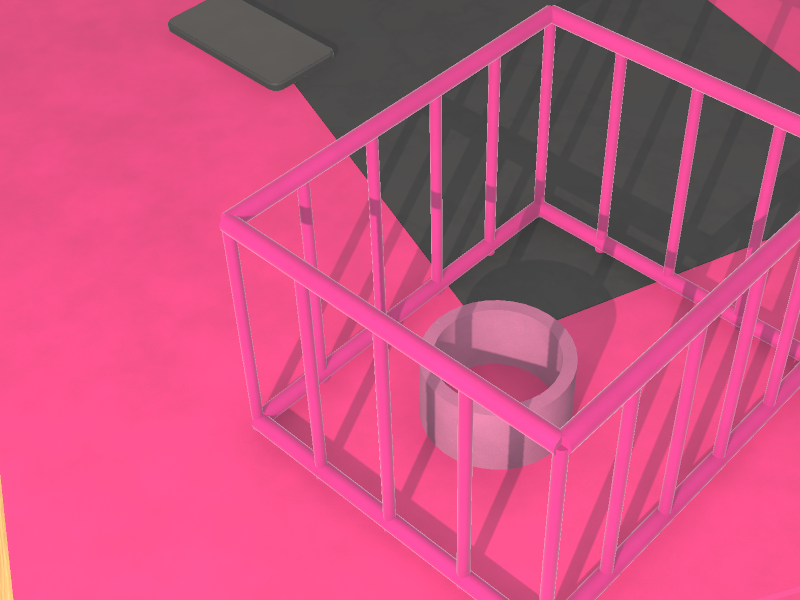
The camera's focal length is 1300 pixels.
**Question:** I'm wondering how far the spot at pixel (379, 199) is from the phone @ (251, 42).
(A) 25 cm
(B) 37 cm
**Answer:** B

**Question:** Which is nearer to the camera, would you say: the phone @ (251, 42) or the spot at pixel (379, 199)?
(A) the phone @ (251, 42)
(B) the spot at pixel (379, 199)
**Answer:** B

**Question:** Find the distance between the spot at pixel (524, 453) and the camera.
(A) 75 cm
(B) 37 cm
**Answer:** A

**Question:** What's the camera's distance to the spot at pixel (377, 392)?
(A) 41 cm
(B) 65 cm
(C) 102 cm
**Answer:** B

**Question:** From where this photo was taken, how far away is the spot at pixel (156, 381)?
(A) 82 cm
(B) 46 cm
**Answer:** A

